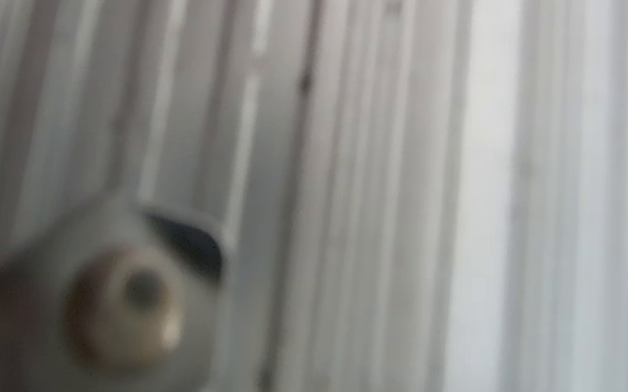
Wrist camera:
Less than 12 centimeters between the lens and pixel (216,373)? Yes
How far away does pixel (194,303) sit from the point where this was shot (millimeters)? Pixel (194,303) sits about 48 millimeters away.
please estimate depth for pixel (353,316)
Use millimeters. It's 53 millimeters away.
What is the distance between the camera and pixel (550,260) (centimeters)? 5.0 centimeters from the camera.
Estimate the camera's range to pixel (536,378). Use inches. Around 2.0 inches.
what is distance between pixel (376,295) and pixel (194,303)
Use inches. Close to 0.8 inches.
